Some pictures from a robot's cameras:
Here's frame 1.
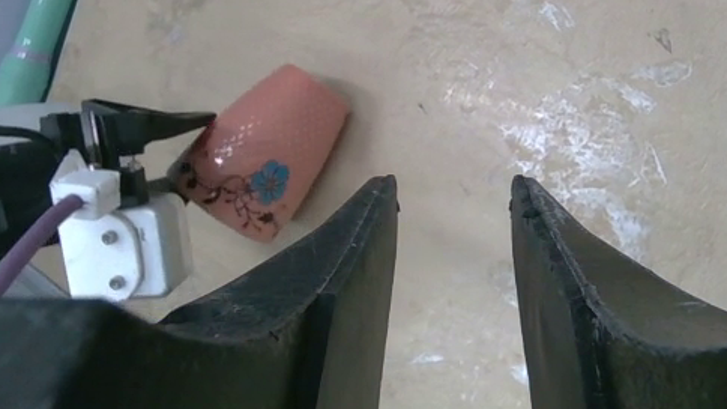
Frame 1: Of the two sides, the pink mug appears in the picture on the left.
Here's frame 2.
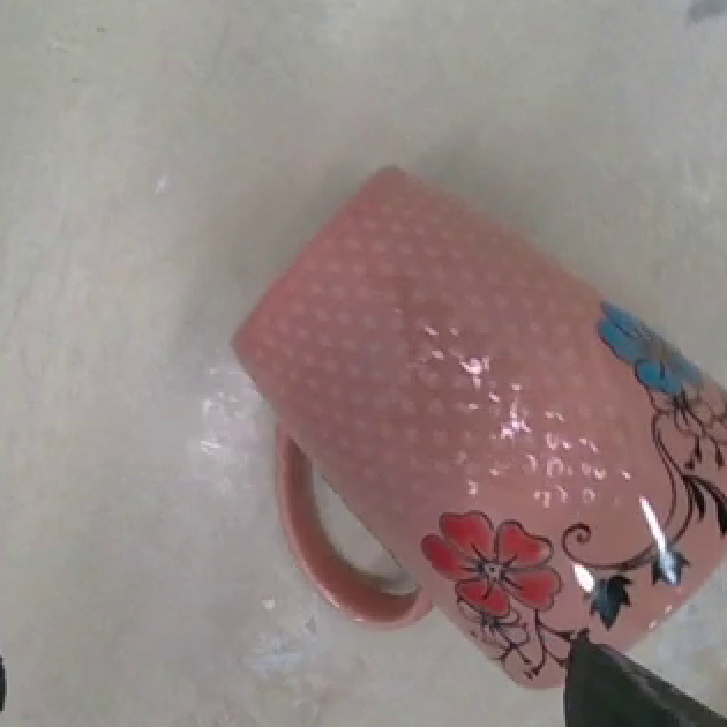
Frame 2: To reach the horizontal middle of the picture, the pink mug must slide left.
